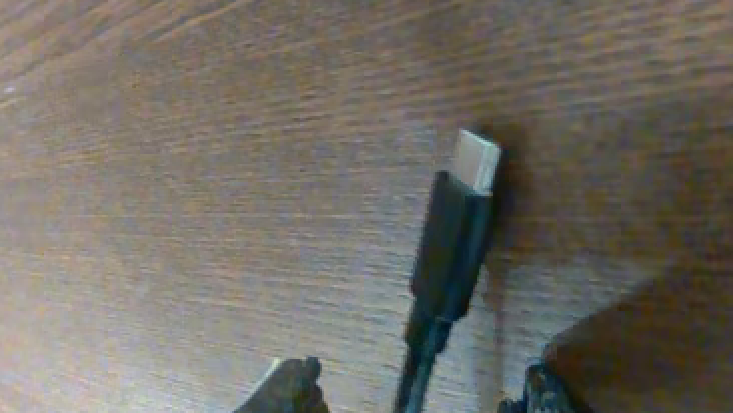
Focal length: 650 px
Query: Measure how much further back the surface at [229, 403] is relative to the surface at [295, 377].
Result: Approximately 9 cm
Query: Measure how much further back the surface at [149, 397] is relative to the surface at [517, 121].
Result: Approximately 13 cm
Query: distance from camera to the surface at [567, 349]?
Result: Approximately 9 cm
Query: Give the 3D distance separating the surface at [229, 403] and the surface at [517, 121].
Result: Approximately 12 cm
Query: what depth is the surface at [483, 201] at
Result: Approximately 9 cm
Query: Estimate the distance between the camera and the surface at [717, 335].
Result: Approximately 8 cm
